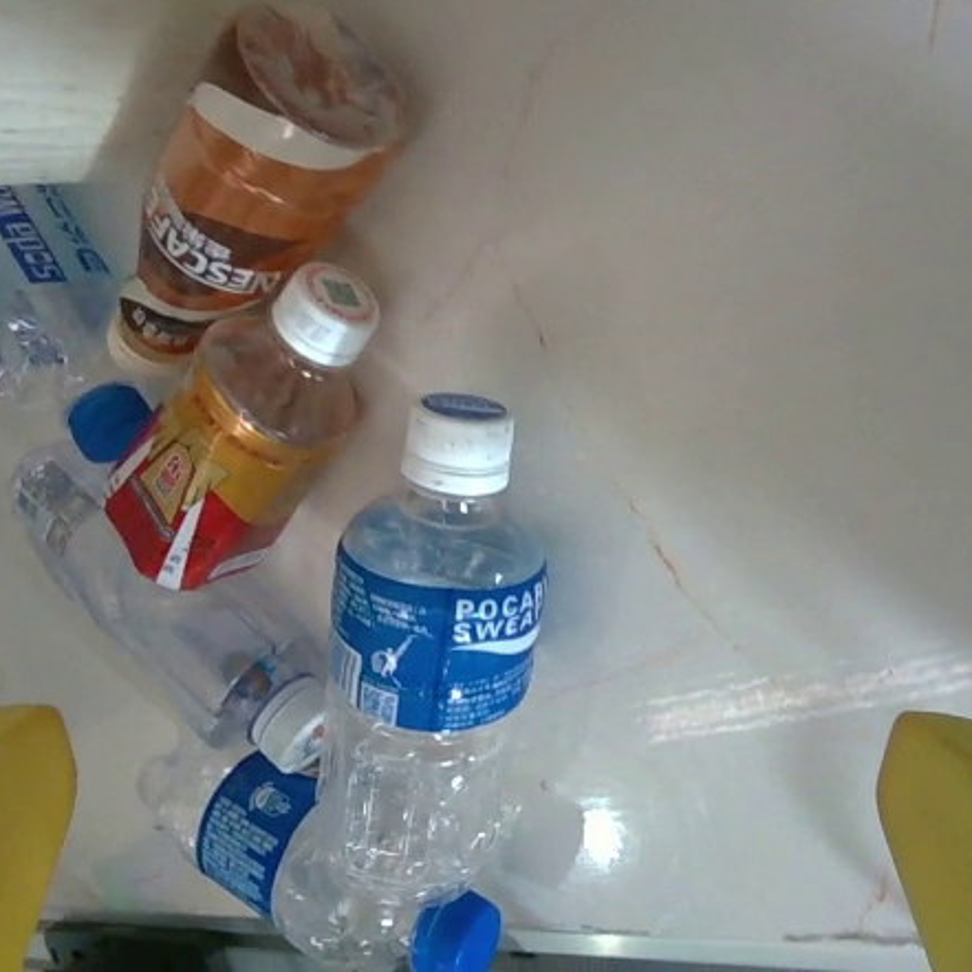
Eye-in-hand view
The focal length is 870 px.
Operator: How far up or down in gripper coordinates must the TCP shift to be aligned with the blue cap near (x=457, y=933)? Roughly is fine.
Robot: 20 cm down
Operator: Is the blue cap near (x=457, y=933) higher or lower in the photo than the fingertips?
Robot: lower
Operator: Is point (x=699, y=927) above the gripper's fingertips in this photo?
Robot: no
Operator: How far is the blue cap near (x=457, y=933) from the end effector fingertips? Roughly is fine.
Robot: 23 cm
